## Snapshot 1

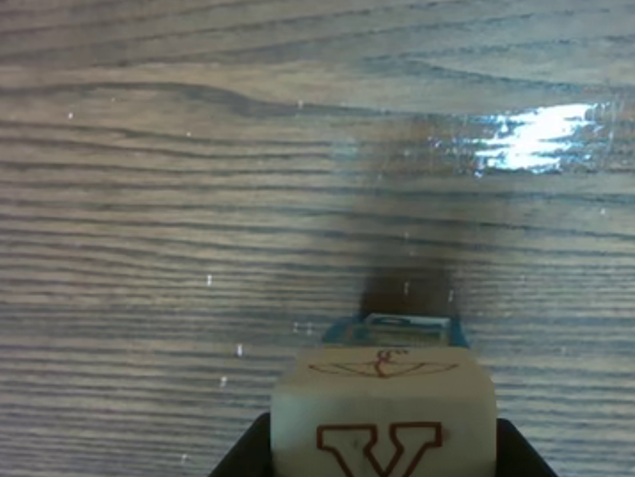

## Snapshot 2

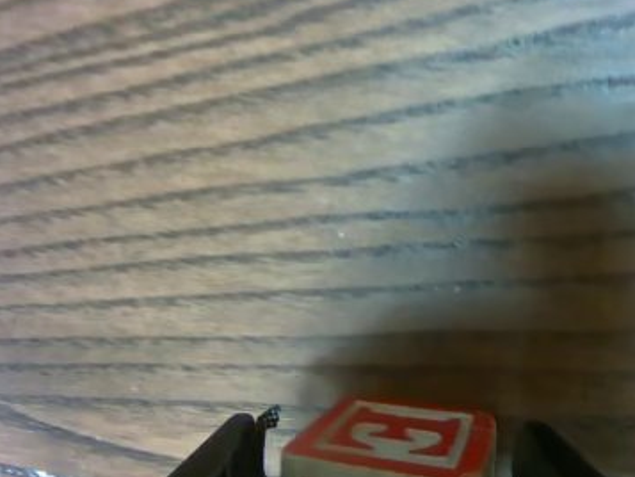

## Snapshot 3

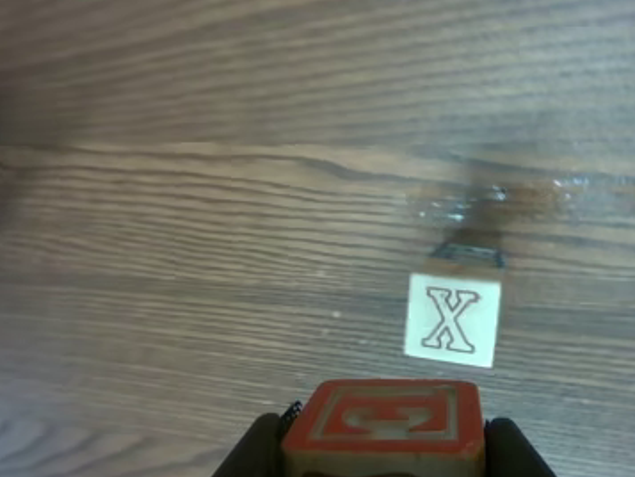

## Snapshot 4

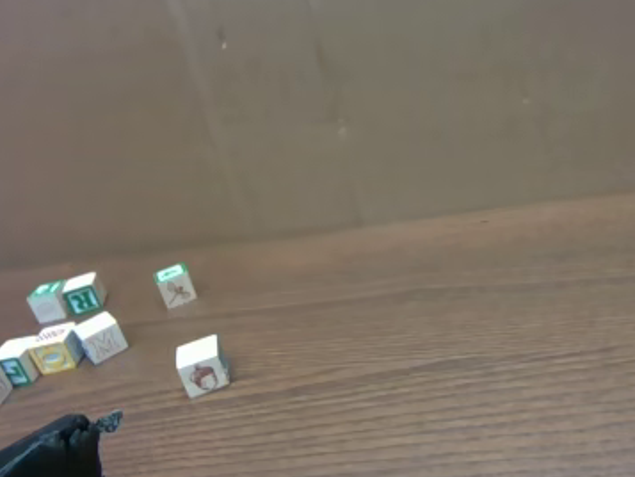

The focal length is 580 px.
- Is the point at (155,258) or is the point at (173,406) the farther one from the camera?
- The point at (155,258)
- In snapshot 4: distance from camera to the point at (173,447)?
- About 40.3 cm
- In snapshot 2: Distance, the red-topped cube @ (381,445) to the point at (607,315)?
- About 4.5 cm
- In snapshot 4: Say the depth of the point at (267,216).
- About 68.6 cm
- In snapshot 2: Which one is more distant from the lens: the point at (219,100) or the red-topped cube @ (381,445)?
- The point at (219,100)
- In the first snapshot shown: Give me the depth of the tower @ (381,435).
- About 8.0 cm
